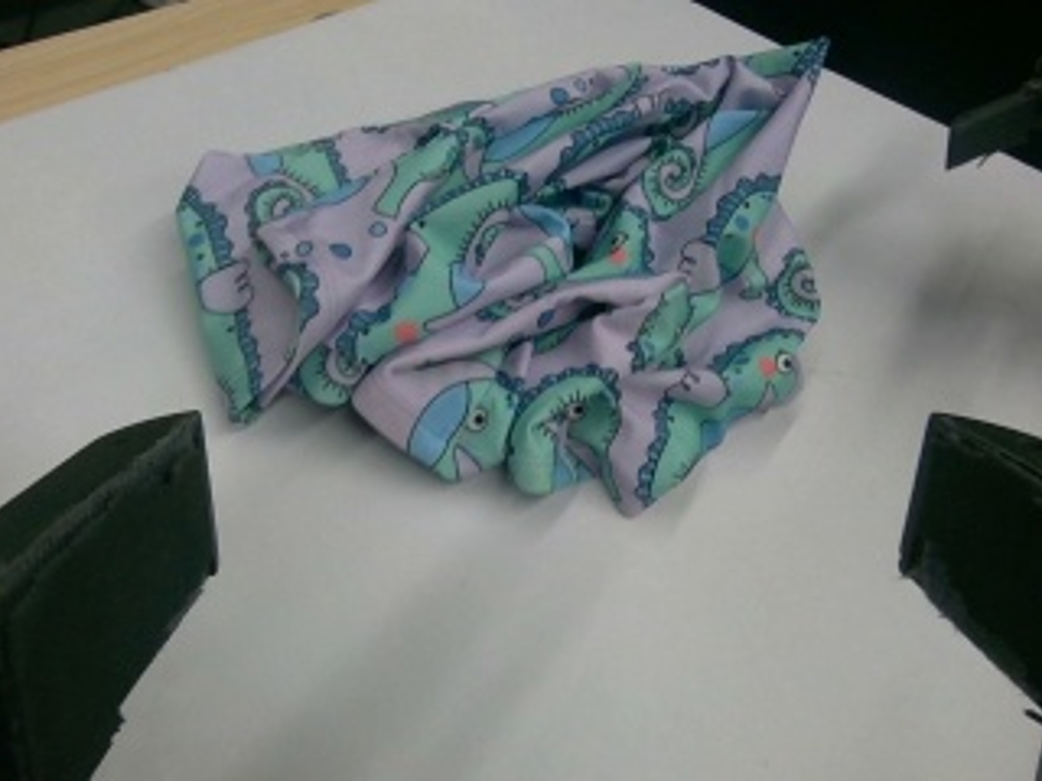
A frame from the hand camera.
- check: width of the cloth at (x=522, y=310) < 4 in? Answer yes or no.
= No
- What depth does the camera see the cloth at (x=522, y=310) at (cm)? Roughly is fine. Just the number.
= 25
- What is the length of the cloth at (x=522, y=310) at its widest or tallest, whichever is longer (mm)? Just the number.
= 248
